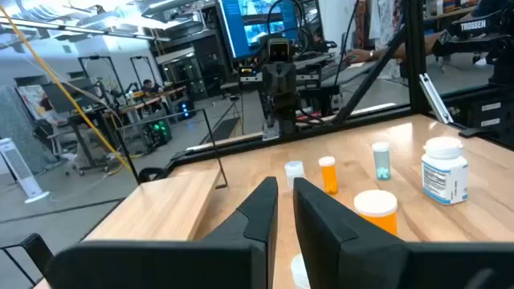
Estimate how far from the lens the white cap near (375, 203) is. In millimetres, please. Around 283 millimetres
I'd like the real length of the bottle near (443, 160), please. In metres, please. Around 0.091 metres
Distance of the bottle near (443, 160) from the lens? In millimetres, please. Around 337 millimetres
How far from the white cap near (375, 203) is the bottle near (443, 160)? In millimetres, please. Around 134 millimetres
